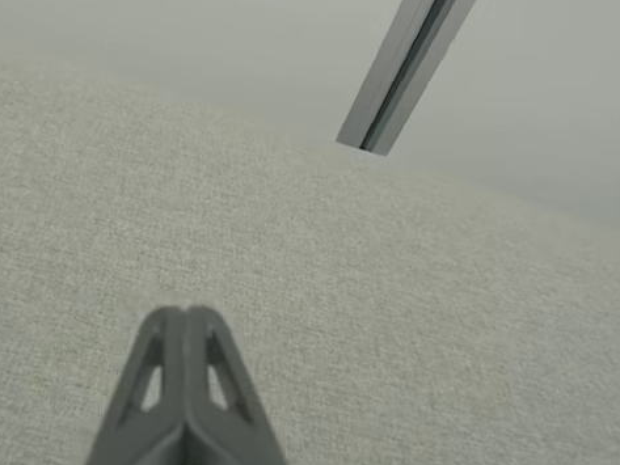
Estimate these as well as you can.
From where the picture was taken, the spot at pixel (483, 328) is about 30.5 cm away.
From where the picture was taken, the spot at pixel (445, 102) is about 73.8 cm away.
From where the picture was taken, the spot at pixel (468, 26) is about 69.4 cm away.
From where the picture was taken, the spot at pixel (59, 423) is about 18.2 cm away.
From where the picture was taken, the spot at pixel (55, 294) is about 22.2 cm away.
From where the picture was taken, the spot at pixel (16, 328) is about 20.4 cm away.
